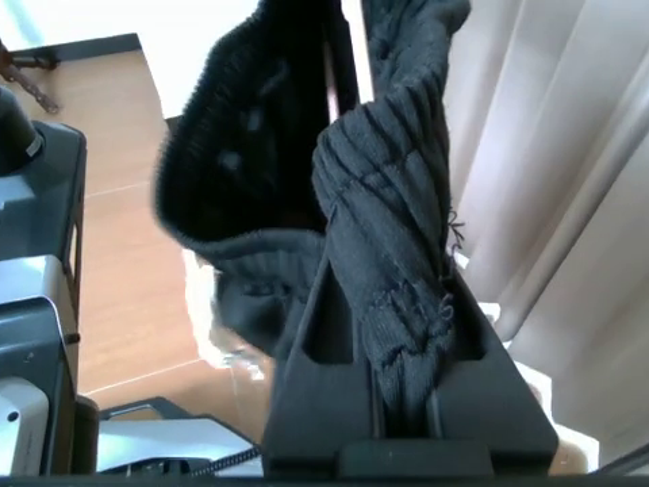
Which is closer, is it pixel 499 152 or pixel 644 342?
pixel 644 342

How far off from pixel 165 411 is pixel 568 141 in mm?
1024

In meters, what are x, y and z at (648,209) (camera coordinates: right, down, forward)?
(0.572, -0.061, 0.730)

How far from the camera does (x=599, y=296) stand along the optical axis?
91.5 centimetres

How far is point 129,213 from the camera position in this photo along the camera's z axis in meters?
1.667

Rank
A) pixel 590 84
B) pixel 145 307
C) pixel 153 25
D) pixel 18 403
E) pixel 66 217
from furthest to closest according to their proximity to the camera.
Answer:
pixel 153 25 → pixel 145 307 → pixel 590 84 → pixel 66 217 → pixel 18 403

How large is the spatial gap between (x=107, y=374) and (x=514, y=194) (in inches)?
47.83

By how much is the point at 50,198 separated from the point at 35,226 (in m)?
0.041

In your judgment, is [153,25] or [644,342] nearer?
[644,342]

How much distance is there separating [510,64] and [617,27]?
27.0cm

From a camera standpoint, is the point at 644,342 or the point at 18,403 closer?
the point at 18,403

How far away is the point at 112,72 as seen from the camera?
2313 mm

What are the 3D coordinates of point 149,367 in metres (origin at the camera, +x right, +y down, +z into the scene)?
(-0.499, 0.355, 1.270)

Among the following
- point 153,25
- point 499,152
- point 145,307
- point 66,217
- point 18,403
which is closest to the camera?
point 18,403

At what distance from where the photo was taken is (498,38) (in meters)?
0.942

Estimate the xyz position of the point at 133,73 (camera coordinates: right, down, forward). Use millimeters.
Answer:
(-990, -883, 2300)

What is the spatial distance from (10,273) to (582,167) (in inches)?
36.81

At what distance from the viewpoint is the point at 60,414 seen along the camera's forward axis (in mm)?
378

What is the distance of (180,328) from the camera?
1343 mm

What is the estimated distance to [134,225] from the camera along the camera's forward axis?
5.335ft

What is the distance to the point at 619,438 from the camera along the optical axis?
0.975 meters

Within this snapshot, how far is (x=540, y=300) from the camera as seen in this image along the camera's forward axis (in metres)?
1.057

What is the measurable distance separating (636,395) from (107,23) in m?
2.734
